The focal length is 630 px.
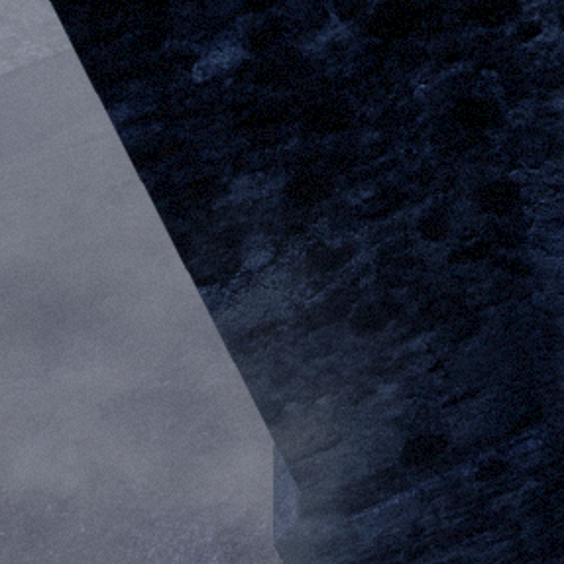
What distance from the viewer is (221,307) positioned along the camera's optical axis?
8.24ft

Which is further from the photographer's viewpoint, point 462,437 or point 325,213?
point 462,437

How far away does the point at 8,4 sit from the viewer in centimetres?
2956

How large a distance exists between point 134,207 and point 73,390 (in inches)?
281

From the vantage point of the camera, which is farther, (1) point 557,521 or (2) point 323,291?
(1) point 557,521

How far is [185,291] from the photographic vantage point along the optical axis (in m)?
11.1

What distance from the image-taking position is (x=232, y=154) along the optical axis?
2230 millimetres

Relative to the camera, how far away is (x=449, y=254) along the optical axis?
8.07ft

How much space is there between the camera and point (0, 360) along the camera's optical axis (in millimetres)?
11361

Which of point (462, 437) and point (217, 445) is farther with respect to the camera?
point (217, 445)

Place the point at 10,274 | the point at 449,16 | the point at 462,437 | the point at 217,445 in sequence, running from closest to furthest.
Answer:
the point at 449,16, the point at 462,437, the point at 217,445, the point at 10,274

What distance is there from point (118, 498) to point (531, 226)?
6213 millimetres

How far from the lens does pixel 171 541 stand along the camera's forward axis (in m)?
6.60

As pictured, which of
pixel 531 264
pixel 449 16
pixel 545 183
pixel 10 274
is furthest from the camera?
pixel 10 274

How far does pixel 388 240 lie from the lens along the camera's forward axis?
2.40 m

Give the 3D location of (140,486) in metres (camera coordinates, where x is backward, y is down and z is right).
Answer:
(-7.45, 2.11, -1.38)

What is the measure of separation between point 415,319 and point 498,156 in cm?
76

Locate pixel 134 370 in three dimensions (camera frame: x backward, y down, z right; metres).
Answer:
(-9.54, 1.15, -1.90)

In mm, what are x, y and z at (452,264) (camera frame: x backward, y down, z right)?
(-2483, -74, 704)

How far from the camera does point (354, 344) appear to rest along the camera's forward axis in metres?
2.62

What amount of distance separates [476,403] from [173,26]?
2022 mm

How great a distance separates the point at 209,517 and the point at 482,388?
448cm

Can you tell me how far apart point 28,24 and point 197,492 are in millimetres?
27764
